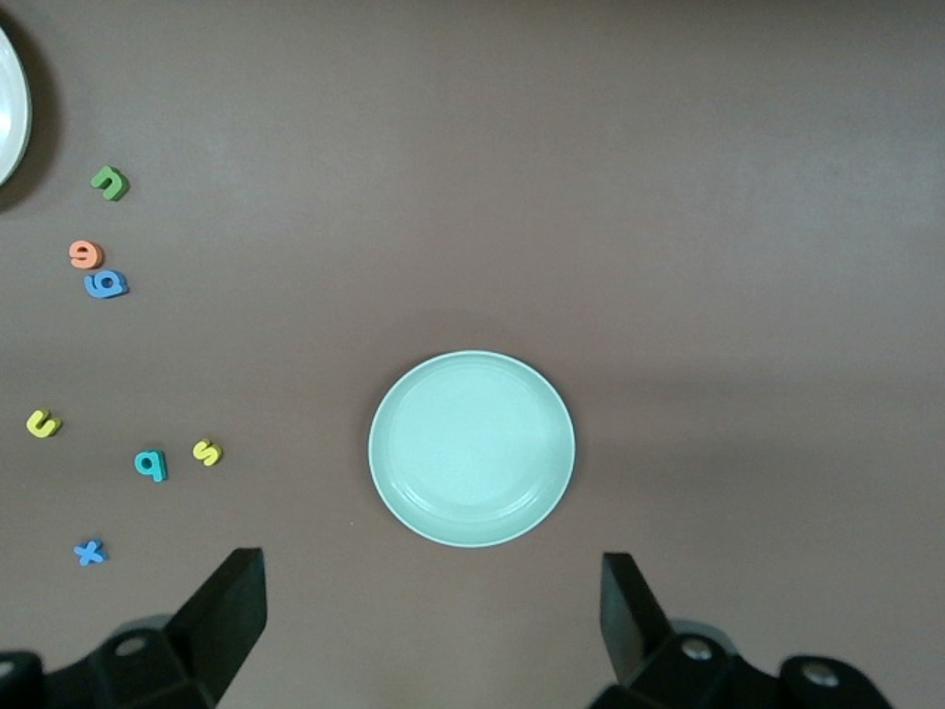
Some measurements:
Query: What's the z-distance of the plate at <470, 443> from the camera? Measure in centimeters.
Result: The camera is separated from the plate at <470, 443> by 56.8 centimeters.
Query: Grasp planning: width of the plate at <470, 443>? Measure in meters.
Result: The plate at <470, 443> measures 0.198 meters across.
